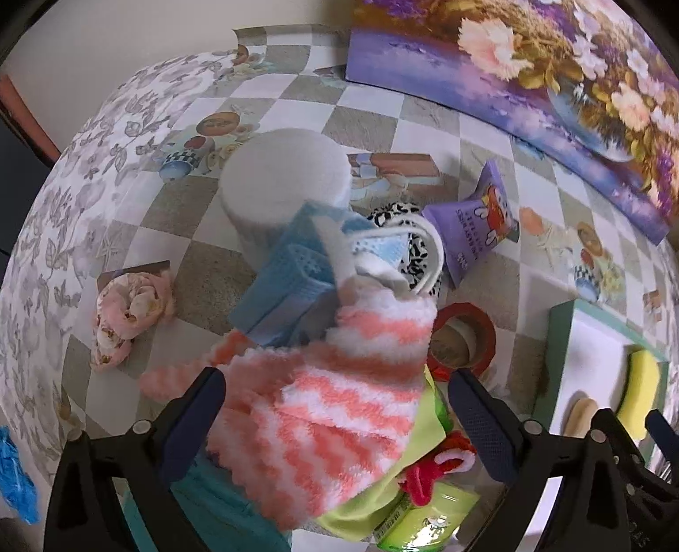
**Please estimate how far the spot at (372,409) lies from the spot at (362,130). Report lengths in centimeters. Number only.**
23.4

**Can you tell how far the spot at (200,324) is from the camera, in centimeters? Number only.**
17.2

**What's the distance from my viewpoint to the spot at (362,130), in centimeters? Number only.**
23.3

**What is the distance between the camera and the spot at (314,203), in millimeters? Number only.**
80

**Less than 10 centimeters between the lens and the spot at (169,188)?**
No.

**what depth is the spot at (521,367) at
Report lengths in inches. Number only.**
6.6

